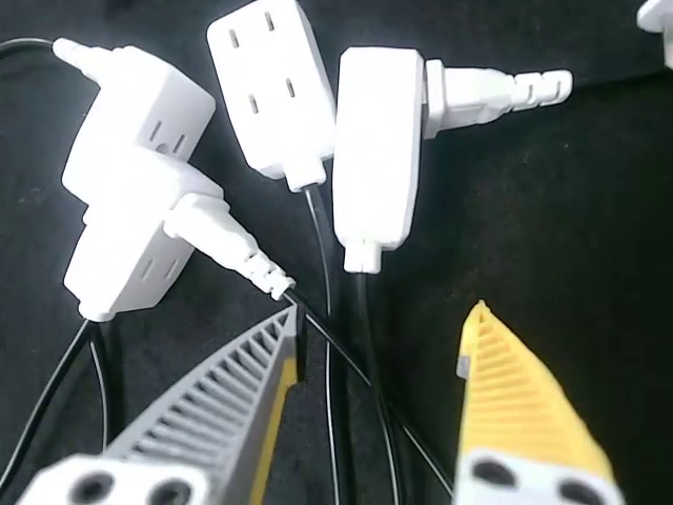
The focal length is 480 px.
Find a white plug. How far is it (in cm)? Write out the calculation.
Pixel: (269, 67)
Opposite edges: (229, 110), (327, 80)
Size in pixels = sqrt((327 - 229)^2 + (110 - 80)^2) = 102 px
True size: about 3.1 cm
Depth = focal length * true size / size in pixels = 480 * 3.1 / 102 = 14.6 cm
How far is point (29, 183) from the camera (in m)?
0.189
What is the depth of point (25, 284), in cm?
18.3
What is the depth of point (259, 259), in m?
0.140
